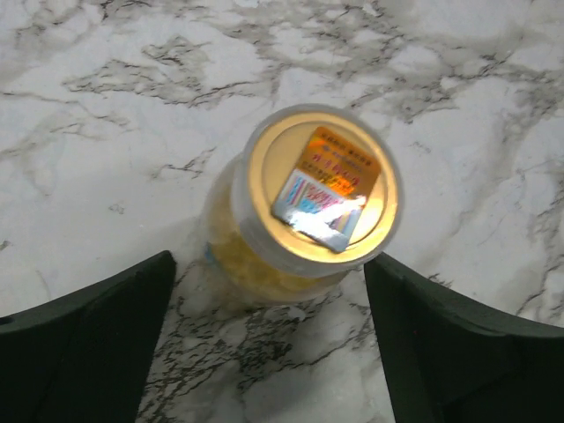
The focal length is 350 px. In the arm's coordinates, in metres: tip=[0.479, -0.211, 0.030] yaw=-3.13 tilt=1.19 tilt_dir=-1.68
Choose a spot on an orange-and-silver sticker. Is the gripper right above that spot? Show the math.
Orange-and-silver sticker: pixel (322, 189)
Spot straight below the gripper: (268, 259)
Error right in the picture ~ -0.008 m (measured in the arm's xy plane; from this camera angle, the point appears right of the landing spot)
Error up in the picture ~ 0.001 m
Picture right, in the arm's axes = (cos(yaw), sin(yaw)) = (cos(-3.13), sin(-3.13)) = (-1.000, -0.012)
Picture up, in the arm's axes = (-sin(yaw), cos(yaw)) = (0.012, -1.000)
Move = error right * picture right + error up * picture up = -0.008 * (-1.000, -0.012) + 0.001 * (0.012, -1.000) = (0.008, -0.001) m
New position = tip + move = (0.479, -0.211) + (0.008, -0.001) = (0.487, -0.212) m
Length of the move = sqrt(0.008**2 + (-0.001)**2) = 0.008 m
Lined up (within 0.02 m)? 0.008 < 0.02, so yes
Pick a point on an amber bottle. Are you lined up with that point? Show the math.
Amber bottle: pixel (300, 221)
Spot straight below the gripper: (268, 259)
Error right in the picture ~ -0.013 m (measured in the arm's xy plane; from this camera angle, the point appears right of the landing spot)
Error up in the picture ~ -0.007 m (measured in the arm's xy plane; from this camera angle, the point appears above the landing spot)
Picture right, in the arm's axes = (cos(yaw), sin(yaw)) = (cos(-3.13), sin(-3.13)) = (-1.000, -0.012)
Picture up, in the arm's axes = (-sin(yaw), cos(yaw)) = (0.012, -1.000)
Move = error right * picture right + error up * picture up = -0.013 * (-1.000, -0.012) + (-0.007) * (0.012, -1.000) = (0.013, 0.007) m
New position = tip + move = (0.479, -0.211) + (0.013, 0.007) = (0.492, -0.204) m
Length of the move = sqrt(0.013**2 + 0.007**2) = 0.015 m
Lined up (within 0.02 m)? 0.015 < 0.02, so yes
